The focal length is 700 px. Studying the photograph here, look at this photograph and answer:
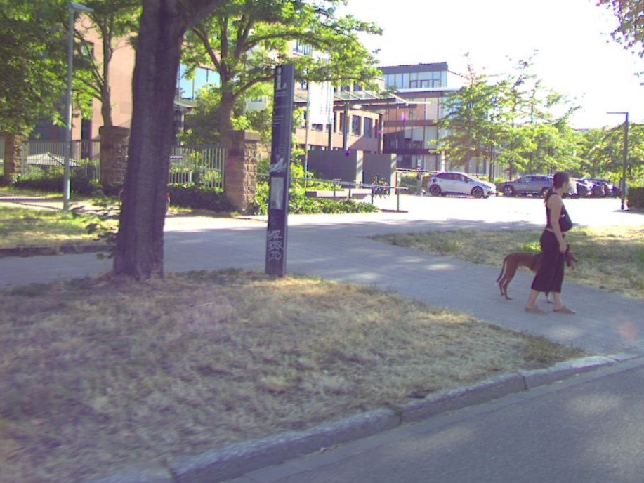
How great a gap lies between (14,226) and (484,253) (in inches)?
326

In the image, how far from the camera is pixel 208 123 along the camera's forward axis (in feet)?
90.9

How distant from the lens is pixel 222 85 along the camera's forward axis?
19680mm

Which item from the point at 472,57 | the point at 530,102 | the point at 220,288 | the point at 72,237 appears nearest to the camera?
the point at 220,288

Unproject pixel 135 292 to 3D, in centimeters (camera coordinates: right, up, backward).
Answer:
(-196, -51, -723)

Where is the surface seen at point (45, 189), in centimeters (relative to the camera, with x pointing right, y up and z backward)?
(-903, 160, -2212)

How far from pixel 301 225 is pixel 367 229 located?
144 cm

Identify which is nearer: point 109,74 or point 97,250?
point 97,250

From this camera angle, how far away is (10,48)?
16246 mm

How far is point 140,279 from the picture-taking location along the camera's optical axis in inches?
307

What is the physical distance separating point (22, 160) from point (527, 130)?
1551 inches

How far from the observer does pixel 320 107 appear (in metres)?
29.2

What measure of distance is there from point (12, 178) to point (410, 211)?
14033 millimetres

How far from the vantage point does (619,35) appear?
28311mm

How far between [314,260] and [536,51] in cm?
5330

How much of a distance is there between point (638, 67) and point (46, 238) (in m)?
25.5

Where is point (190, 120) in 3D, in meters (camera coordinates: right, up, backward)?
(-5.54, 4.88, -28.65)

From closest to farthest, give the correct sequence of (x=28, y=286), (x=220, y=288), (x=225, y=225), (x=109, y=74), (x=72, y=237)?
(x=28, y=286) → (x=220, y=288) → (x=72, y=237) → (x=225, y=225) → (x=109, y=74)

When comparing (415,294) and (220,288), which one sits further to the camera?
(415,294)

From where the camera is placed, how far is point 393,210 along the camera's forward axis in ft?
72.3

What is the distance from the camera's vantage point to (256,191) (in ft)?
72.2

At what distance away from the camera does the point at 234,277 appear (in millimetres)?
8664

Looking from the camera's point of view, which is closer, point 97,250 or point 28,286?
point 28,286
